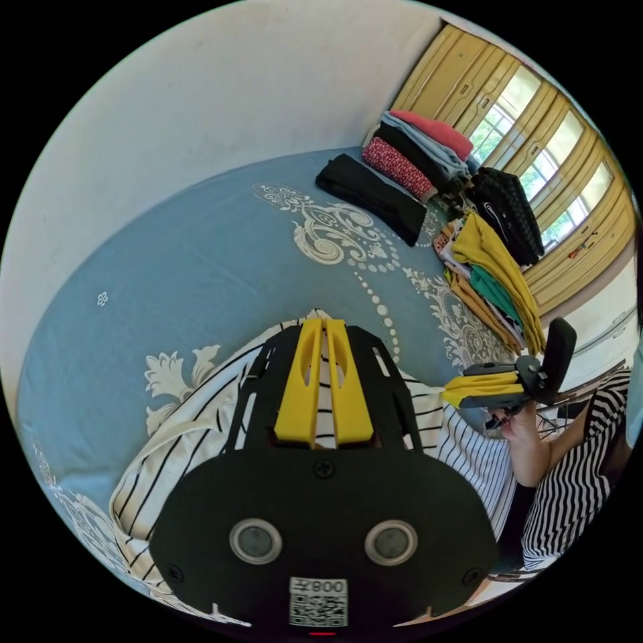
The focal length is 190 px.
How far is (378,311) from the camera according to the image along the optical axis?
0.325 m

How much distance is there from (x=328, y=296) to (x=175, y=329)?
23.3 centimetres

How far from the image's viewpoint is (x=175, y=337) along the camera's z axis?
0.202 meters

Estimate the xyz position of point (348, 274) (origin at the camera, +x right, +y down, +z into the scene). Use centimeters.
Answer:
(4.6, -10.1, 33.9)

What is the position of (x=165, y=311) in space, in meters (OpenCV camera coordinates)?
(-0.221, -0.025, 0.208)

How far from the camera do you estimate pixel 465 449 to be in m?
0.262

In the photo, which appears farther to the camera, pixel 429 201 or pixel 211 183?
pixel 429 201

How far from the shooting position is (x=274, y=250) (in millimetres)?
307

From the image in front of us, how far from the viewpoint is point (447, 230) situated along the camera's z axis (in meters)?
0.569

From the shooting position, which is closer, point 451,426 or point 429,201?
point 451,426

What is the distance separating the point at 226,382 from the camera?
195mm

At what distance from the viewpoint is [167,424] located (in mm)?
154

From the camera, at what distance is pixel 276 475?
45mm

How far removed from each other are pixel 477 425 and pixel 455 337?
0.208 m

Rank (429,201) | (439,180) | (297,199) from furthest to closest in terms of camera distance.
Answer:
(429,201) → (439,180) → (297,199)

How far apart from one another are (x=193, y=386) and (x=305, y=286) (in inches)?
8.49

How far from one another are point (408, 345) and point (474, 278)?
32.5 centimetres

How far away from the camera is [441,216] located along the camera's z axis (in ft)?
2.308

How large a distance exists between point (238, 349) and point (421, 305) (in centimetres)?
35.8

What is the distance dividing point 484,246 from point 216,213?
0.633m

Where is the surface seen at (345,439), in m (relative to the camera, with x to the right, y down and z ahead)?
(0.008, 0.040, 0.062)

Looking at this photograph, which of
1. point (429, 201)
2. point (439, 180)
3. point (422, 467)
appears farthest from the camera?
point (429, 201)

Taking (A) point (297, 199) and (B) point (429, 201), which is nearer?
(A) point (297, 199)
